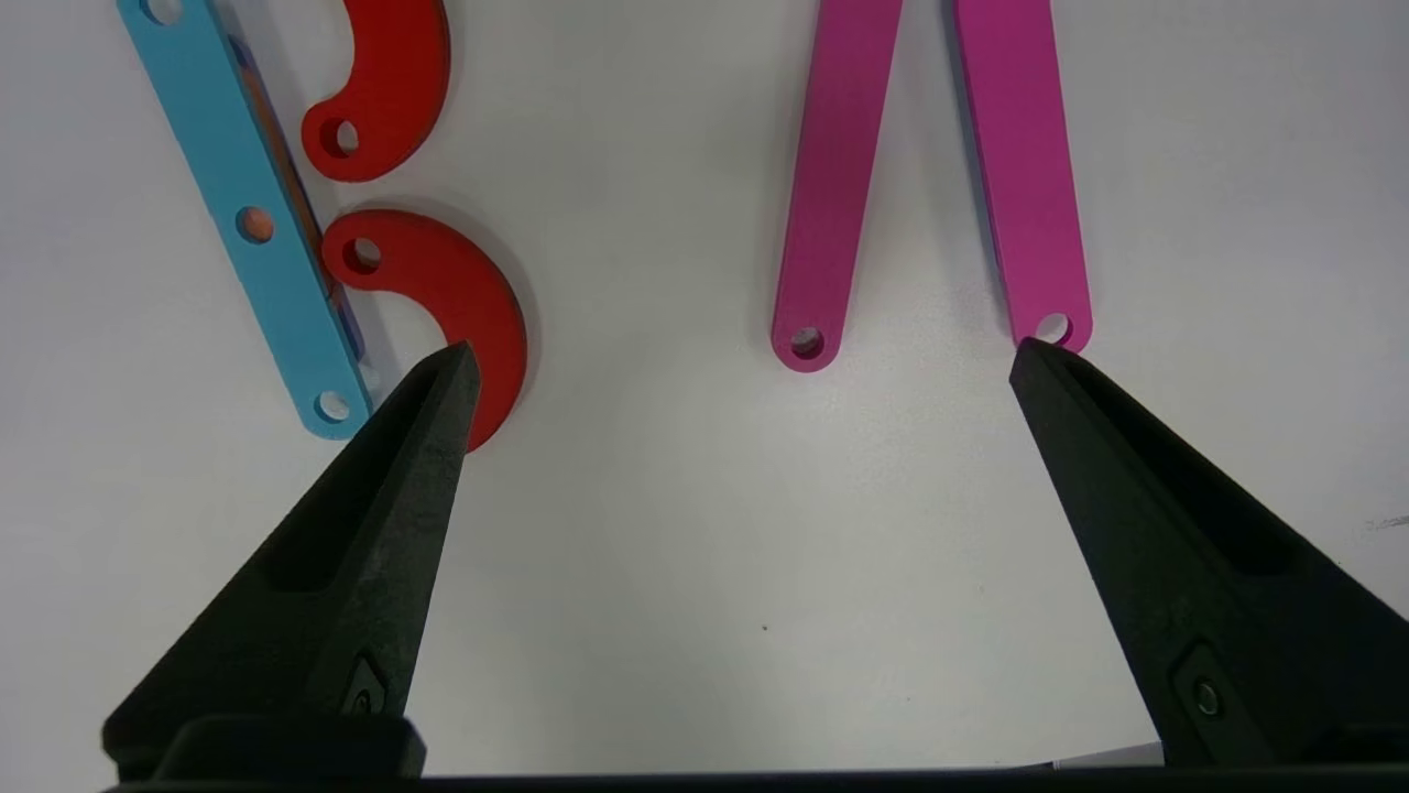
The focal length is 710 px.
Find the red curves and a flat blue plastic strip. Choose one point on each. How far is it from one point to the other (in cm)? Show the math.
Red curves: at (440, 297), depth ≈ 18.6 cm
Flat blue plastic strip: at (249, 216), depth ≈ 17.8 cm
Difference across the image ≈ 5.0 cm
Depth difference = 18.6 - 17.8 = 0.8 cm
Total distance = √(difference across the image² + depth difference²) = √(5.0² + 0.8²) = 5.1 cm
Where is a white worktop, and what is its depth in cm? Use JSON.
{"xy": [706, 551], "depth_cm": 22.1}
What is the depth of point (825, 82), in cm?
16.7
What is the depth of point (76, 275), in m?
0.195
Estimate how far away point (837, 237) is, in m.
0.180
